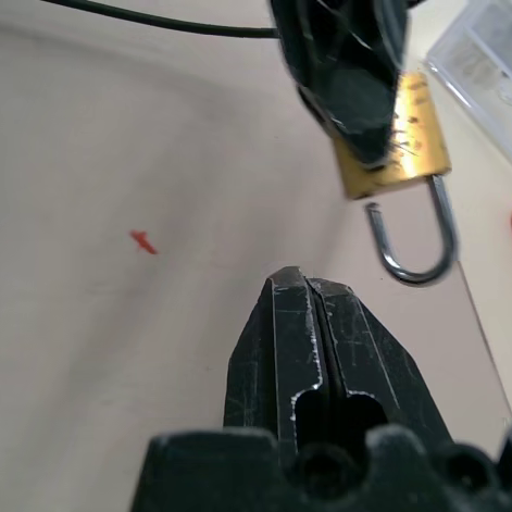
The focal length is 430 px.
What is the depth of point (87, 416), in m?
0.161
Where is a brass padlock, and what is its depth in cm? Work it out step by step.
Pixel: (420, 152)
Opposite edges: (349, 197), (450, 168)
Size in the image = sqrt((450 - 349)^2 + (197 - 168)^2) = 105 px
Actual size ≈ 2.3 cm
Distance = focal length * actual size / size in the image = 430 * 2.3 / 105 = 9.4 cm
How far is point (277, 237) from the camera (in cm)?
23.9
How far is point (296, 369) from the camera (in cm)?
6.4
